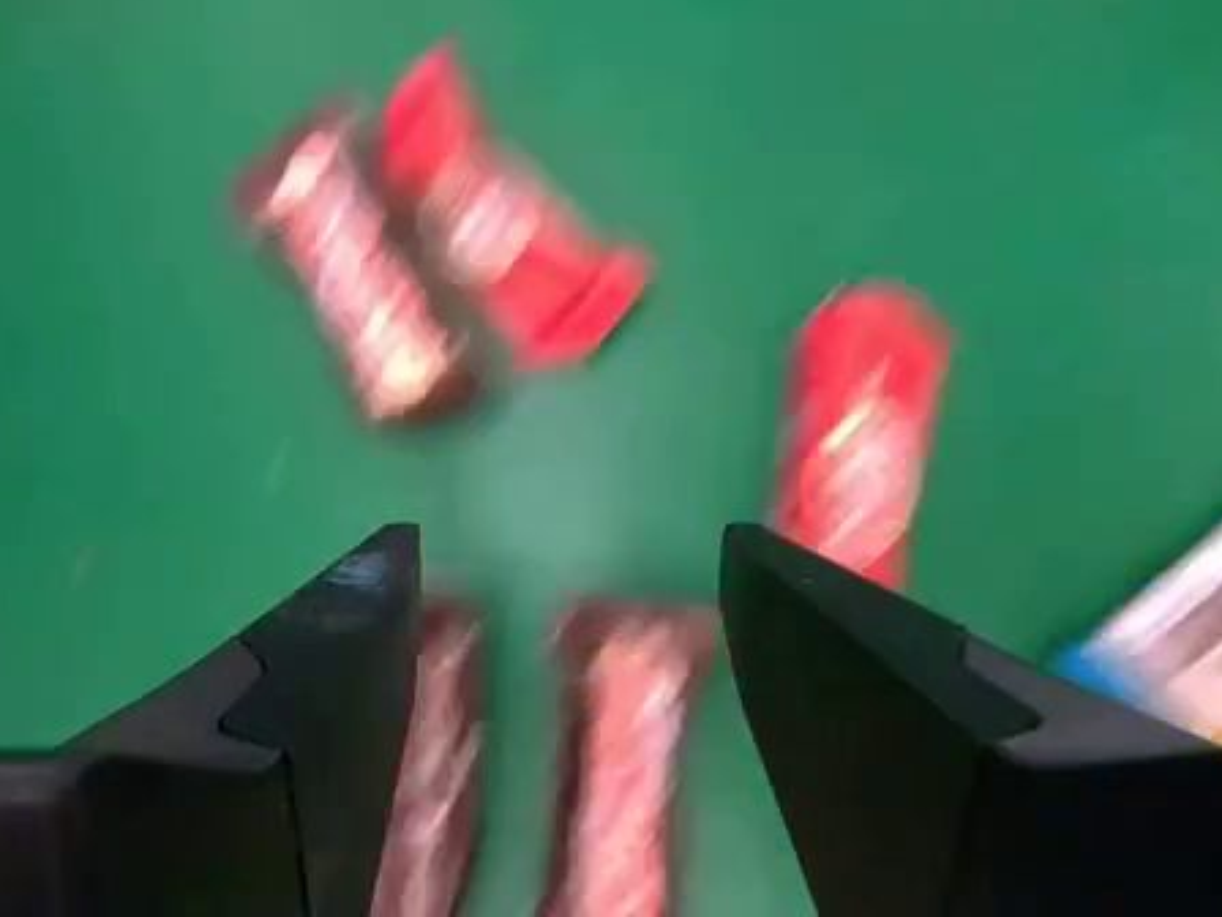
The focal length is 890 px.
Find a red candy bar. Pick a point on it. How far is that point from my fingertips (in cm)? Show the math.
Where the fingertips would meet: at (595, 574), depth ≈ 10.9 cm
Red candy bar: at (552, 279), depth ≈ 22.5 cm
Ahead = object depth - fingertip depth = 22.5 - 10.9 = 11.6 cm
Right of the fingertips ≈ 0.0 cm
Down from the fingertips ≈ -5.5 cm
Distance = √(ahead² + right² + down²) = √(11.6² + 0.0² + (-5.5)²) = 12.8 cm
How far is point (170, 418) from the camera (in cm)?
25.9
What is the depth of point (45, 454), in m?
0.266
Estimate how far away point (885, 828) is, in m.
0.072
